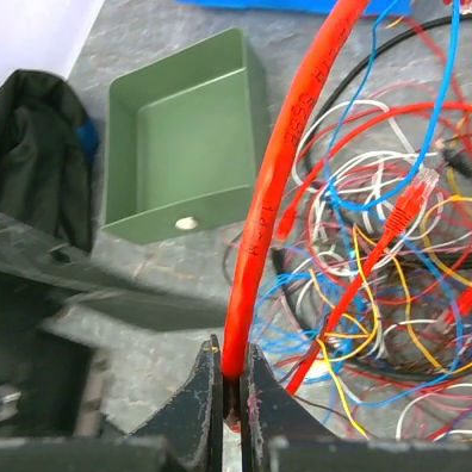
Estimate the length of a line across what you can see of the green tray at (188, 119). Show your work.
Physical size ≈ 21.5 cm
Edge pixels: (183, 233), (191, 46)
Apparent size = √((191 - 183)² + (233 - 46)²) = 187 px
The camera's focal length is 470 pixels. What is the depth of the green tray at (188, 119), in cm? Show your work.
Distance from the camera = focal length · physical size / apparent size = 470 · 21.5 / 187 = 54.0 cm
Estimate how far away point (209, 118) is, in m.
0.557
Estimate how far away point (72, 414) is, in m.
0.221
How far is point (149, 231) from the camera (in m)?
0.522
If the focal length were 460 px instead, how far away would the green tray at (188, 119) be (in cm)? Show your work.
Distance from the camera = focal length · physical size / apparent size = 460 · 21.5 / 187 = 52.9 cm
